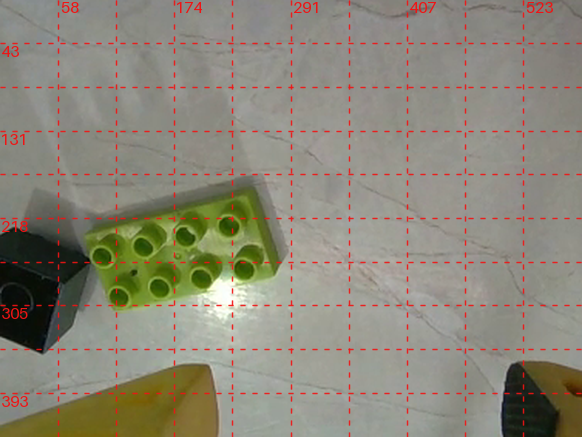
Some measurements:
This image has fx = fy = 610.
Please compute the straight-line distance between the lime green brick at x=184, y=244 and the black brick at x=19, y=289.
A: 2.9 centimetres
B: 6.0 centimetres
B

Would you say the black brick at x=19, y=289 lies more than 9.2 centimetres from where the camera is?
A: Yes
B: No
A

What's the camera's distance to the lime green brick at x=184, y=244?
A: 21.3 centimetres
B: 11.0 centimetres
A

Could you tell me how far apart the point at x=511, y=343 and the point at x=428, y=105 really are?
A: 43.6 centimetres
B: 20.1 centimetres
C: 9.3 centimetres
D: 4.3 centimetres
C

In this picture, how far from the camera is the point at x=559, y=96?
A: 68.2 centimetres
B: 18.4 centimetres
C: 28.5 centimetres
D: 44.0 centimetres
B

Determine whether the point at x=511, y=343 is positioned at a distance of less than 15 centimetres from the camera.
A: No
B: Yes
A

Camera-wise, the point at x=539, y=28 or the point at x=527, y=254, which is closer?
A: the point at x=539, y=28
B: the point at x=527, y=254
A

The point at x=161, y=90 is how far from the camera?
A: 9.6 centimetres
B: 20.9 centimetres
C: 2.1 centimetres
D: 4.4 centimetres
B

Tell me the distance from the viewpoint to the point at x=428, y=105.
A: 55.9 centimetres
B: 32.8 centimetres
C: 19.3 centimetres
C

